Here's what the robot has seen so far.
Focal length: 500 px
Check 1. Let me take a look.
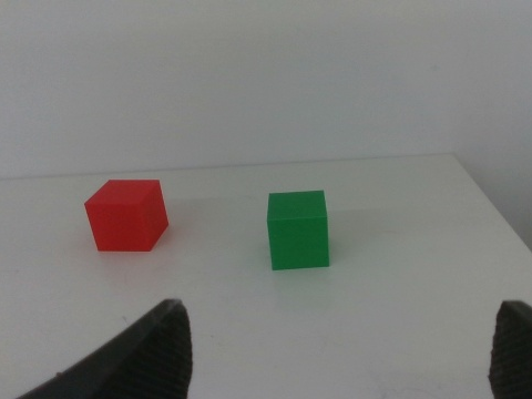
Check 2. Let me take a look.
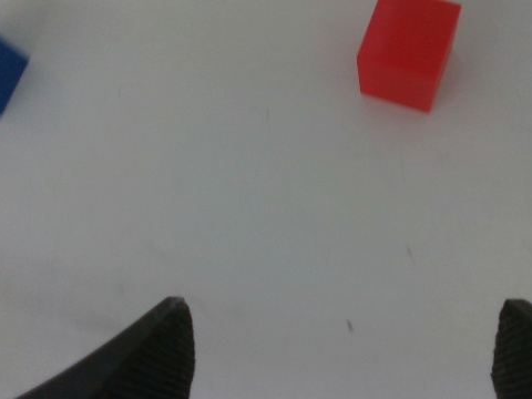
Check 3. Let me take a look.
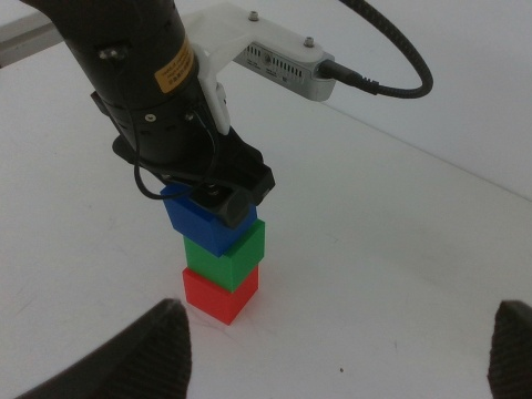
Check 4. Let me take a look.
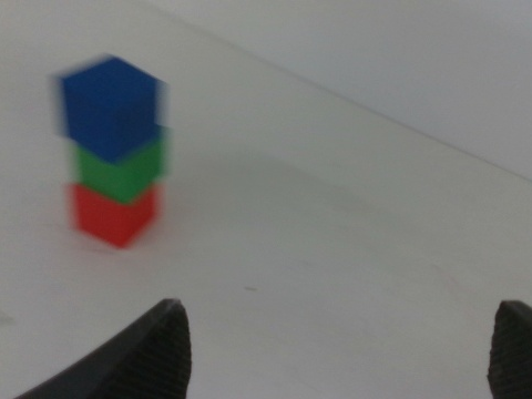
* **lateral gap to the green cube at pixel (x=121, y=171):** left: 156 mm
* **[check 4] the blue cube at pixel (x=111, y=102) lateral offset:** left: 148 mm
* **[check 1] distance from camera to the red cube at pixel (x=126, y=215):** 463 mm
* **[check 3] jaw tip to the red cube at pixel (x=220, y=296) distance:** 362 mm
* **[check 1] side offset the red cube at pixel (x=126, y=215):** left: 183 mm
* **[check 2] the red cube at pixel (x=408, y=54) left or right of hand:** right
